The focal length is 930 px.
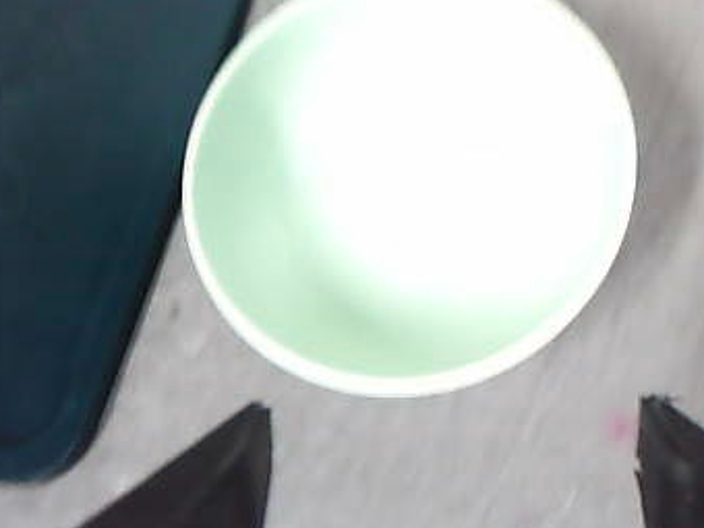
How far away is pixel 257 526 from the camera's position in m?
0.118

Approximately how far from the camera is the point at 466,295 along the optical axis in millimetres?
318

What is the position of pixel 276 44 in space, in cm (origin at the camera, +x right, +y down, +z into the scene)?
(-2.5, -7.4, 31.5)

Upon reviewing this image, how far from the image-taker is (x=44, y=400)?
339 mm

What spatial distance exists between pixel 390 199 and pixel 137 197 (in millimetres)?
92

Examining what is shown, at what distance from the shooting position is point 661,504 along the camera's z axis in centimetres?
10.9

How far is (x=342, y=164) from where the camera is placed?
0.342m

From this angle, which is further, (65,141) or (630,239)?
(65,141)

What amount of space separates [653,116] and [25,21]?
24.6 centimetres

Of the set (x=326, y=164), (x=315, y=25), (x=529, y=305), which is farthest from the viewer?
(x=326, y=164)

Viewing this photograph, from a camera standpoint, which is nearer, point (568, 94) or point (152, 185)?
point (568, 94)

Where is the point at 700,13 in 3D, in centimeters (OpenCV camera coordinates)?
(12.4, -8.9, 32.0)

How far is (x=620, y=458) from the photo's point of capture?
292 millimetres

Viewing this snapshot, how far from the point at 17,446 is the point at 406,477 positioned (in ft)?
0.432

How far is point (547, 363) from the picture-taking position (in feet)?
1.001

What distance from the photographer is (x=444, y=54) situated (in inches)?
13.22

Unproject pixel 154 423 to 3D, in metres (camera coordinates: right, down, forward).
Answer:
(-0.067, 0.054, 0.333)

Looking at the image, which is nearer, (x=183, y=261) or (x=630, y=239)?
(x=630, y=239)

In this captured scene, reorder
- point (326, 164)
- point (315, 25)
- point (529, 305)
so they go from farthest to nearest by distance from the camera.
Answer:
1. point (326, 164)
2. point (315, 25)
3. point (529, 305)

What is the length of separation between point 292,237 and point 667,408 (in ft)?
0.739

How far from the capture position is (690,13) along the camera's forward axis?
0.321 metres

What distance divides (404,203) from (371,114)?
0.037 m

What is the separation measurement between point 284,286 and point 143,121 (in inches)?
3.69
